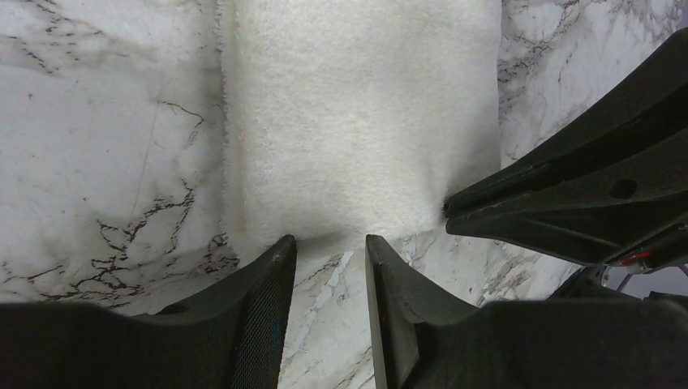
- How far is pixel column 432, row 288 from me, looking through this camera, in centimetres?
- around 8.9cm
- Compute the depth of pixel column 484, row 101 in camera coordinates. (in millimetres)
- around 209mm
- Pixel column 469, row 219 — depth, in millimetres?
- around 182mm
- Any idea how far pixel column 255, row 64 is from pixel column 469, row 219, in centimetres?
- around 12.6cm
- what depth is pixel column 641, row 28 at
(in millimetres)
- around 403mm
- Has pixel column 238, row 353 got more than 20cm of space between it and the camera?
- nope
